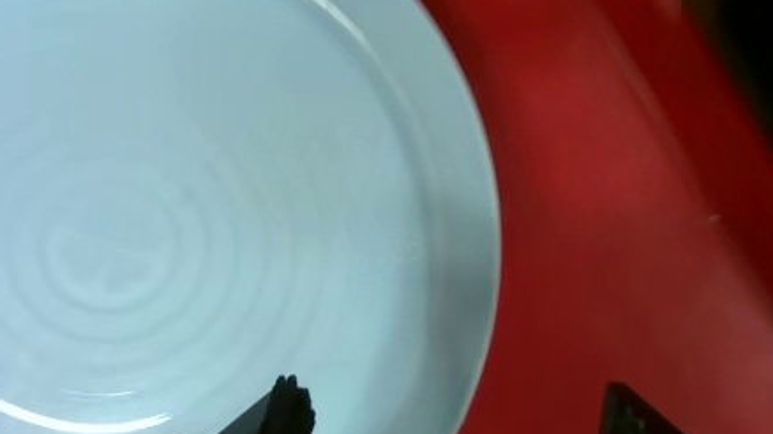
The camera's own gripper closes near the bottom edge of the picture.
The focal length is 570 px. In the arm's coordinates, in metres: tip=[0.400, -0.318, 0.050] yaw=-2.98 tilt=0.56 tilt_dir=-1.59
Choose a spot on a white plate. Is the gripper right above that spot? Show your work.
White plate: pixel (195, 209)
Where the gripper would land: (430, 363)
Error right in the picture ≈ -0.060 m
Error up in the picture ≈ 0.037 m
Picture right, in the arm's axes = (cos(yaw), sin(yaw)) = (cos(-2.98), sin(-2.98)) = (-0.987, -0.161)
Picture up, in the arm's axes = (-sin(yaw), cos(yaw)) = (0.161, -0.987)
Move = error right × picture right + error up × picture up = -0.060 × (-0.987, -0.161) + 0.037 × (0.161, -0.987) = (0.065, -0.027) m
Target = tip + move = (0.400, -0.318) + (0.065, -0.027) = (0.465, -0.345) m
Distance to move = √(0.065² + (-0.027)²) = 0.070 m
Lined up (within 0.02 m)? 0.070 ≥ 0.02, so no
